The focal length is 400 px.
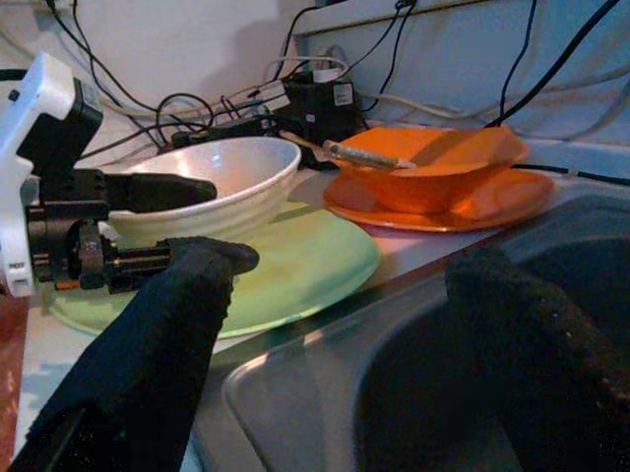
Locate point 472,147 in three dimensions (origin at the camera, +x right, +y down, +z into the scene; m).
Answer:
(0.172, -0.091, 0.433)

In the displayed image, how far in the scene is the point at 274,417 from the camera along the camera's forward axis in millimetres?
187

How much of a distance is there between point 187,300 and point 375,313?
0.194m

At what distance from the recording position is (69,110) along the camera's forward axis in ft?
0.555

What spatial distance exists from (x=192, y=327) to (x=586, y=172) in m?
0.487

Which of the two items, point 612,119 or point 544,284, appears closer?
point 544,284

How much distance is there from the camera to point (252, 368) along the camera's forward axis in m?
0.216

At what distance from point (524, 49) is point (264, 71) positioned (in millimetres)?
524

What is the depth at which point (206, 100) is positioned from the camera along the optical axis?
2.554 feet

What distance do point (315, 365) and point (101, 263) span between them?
12.2 centimetres

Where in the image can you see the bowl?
[221,181]

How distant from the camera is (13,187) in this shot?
17.2 centimetres

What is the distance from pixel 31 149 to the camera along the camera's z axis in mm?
171

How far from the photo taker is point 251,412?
0.189 m

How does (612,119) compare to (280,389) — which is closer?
(280,389)

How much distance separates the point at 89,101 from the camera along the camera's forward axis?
178mm

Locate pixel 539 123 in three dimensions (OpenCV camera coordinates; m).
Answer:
(0.264, -0.125, 0.464)

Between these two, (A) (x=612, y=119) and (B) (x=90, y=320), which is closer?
(B) (x=90, y=320)
